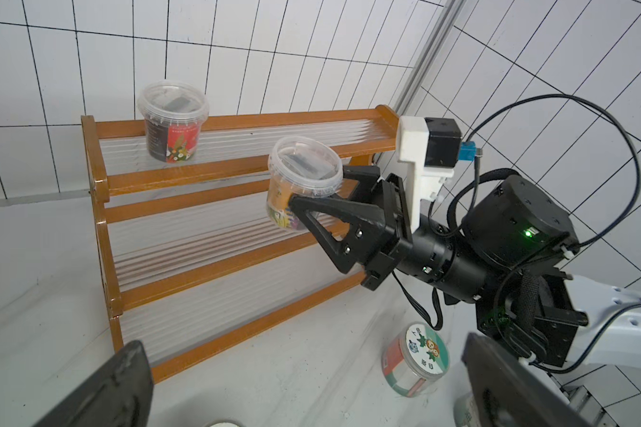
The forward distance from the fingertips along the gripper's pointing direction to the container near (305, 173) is 19 cm.
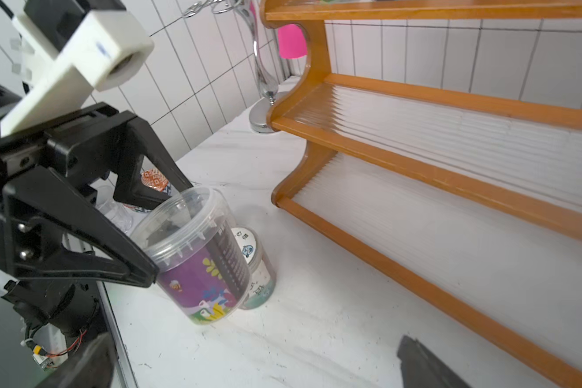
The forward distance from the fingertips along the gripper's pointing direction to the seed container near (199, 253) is 6 cm.
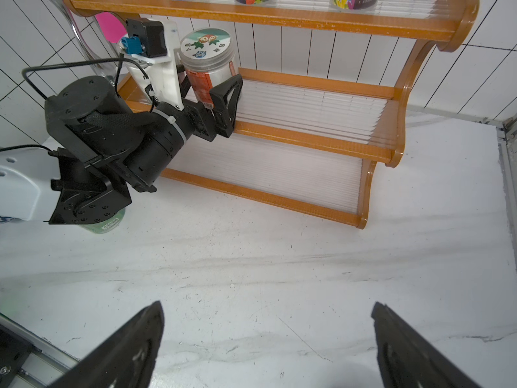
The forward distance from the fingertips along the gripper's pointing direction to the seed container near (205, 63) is 28 cm.
